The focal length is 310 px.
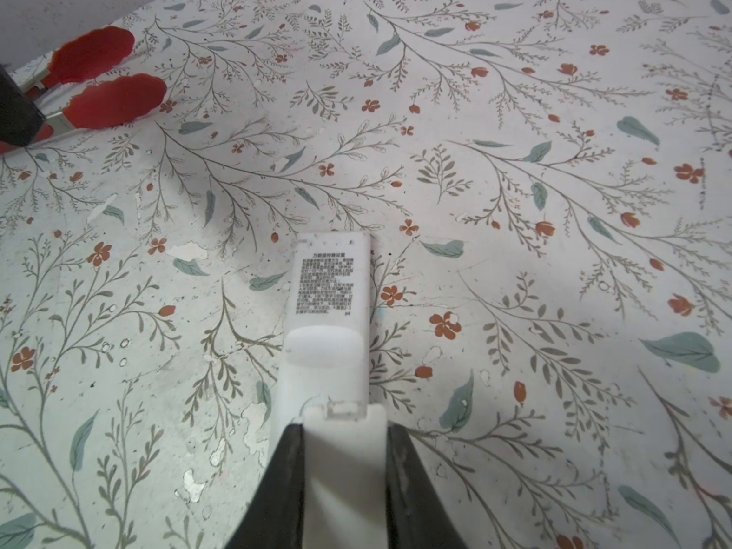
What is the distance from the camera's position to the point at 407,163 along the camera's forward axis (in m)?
0.25

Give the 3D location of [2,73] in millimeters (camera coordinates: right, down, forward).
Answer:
(-149, -77, 116)

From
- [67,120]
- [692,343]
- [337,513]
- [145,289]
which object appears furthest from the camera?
[67,120]

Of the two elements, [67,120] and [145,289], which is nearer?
[145,289]

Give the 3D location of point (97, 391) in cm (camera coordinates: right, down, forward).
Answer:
(-16.3, 6.6, 18.1)

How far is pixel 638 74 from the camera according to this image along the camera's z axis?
275 mm

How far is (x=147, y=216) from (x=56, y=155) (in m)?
0.14

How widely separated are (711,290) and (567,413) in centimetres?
11.3

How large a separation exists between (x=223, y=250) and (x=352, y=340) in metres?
0.12

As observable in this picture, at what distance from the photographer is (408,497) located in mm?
68

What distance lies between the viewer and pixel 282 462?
0.08 metres

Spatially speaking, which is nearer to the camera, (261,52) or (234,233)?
(234,233)

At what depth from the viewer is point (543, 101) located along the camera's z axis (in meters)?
0.27

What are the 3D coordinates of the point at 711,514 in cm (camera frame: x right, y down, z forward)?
(14.8, 9.6, 14.7)

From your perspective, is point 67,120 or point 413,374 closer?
point 413,374

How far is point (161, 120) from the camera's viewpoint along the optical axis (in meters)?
0.29

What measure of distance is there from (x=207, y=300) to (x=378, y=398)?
12.6 cm

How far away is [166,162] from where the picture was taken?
264 mm

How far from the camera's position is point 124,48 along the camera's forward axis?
33.4 cm

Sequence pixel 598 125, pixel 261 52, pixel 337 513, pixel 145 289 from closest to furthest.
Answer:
pixel 337 513, pixel 145 289, pixel 598 125, pixel 261 52

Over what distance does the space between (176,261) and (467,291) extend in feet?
0.66

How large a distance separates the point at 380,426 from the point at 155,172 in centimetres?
28.1

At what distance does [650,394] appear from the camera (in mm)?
168
